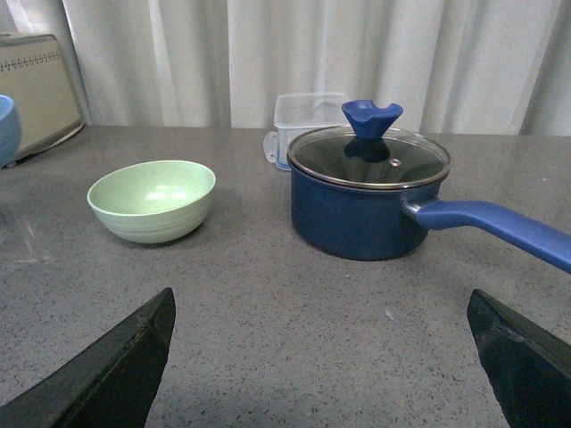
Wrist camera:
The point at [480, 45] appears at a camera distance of 64.2 centimetres.
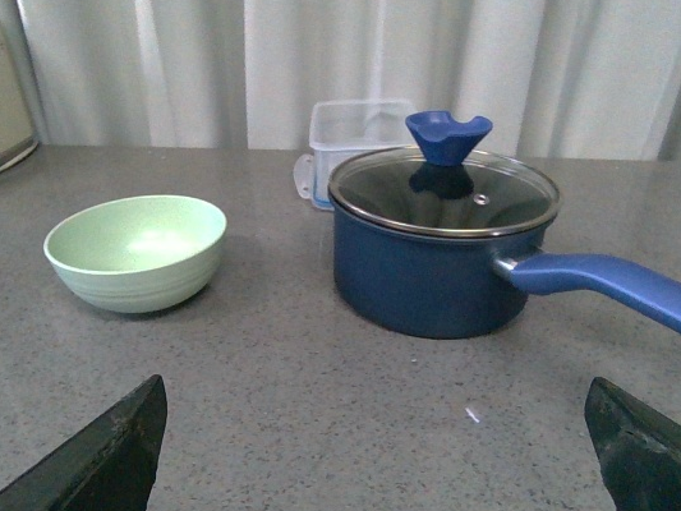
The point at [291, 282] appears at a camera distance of 43.2 centimetres.
